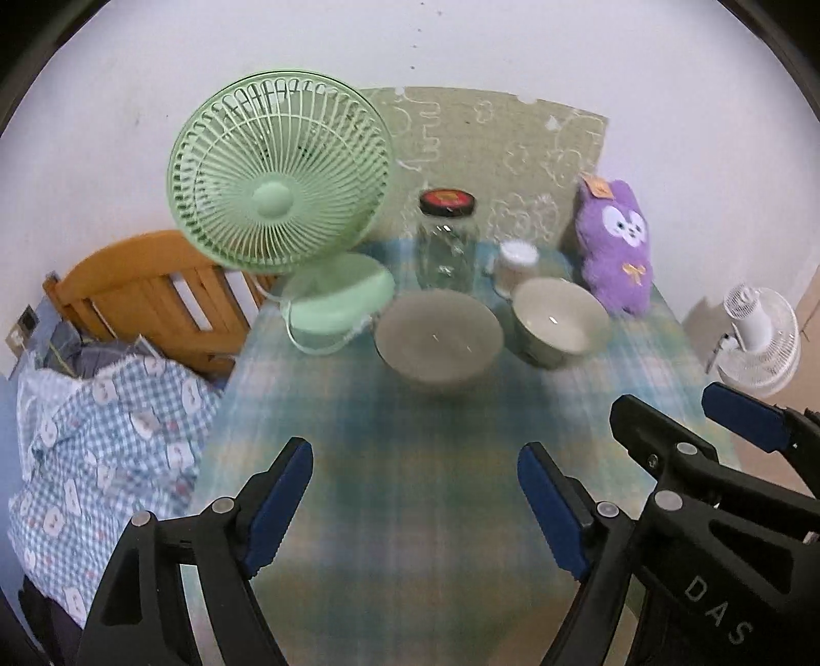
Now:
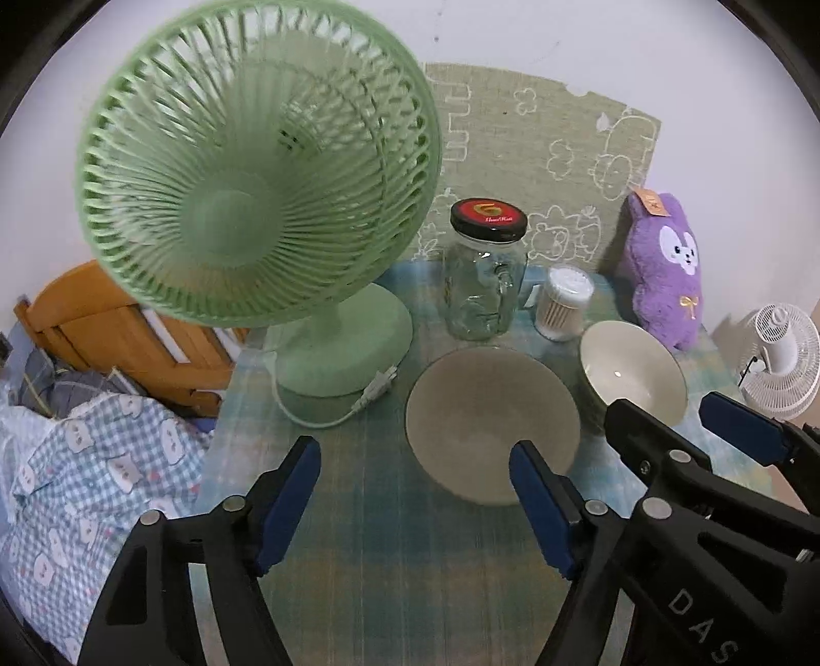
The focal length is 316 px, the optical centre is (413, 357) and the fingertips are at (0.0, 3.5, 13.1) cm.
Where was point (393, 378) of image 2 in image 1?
[375, 321]
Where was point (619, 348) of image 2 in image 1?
[555, 300]
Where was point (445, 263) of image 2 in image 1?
[418, 238]
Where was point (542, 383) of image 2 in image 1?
[482, 319]
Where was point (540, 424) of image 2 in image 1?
[479, 347]
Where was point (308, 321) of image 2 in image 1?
[316, 279]
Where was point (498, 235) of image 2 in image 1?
[452, 213]
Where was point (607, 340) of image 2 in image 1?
[543, 293]
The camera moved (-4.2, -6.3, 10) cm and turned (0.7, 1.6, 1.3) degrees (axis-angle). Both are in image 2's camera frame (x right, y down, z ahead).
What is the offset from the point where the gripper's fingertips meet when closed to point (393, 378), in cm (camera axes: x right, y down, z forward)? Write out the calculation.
Same point in image 1: (375, 321)
Lens distortion: small
Without the rotation = (375, 321) rotated by (-0.7, -1.6, -1.3) degrees = (365, 326)
Parallax in y = 326 - 378 = -52 px
Pixels from centre = 326 - 357 = -31 px
Depth = (focal length * move down - pixels from centre * move ahead) / parallax = (316 * (-6.3) - (-31) * 10) / (-52) = (-1990.8 - (-310)) / (-52) = -1680.8 / (-52) = 32.3 cm
Right of the camera = (x - centre x) * depth / focal length = (393 - 413) * 32.3 / 316 = -2.0 cm
Down from the camera = (y - centre y) * depth / focal length = (378 - 357) * 32.3 / 316 = 2.1 cm
Offset = (right, down, depth) - fingertips = (-2.0, 2.1, 32.3) - (0.0, 3.5, 13.1) = (-2.0, -1.4, 19.2) cm
Would closing now pinch that exact spot? no
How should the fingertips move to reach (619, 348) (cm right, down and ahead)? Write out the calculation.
Same point in image 1: (555, 300)
Lens distortion: too large to triangulate
Depth: about 27.4 cm
Right of the camera: about 21.1 cm
Down from the camera: about -0.9 cm
Offset = (right, down, depth) - fingertips = (21.1, -0.9, 27.4) - (0.0, 3.5, 13.1) = (21.1, -4.4, 14.3) cm
Would closing now pinch that exact spot? no
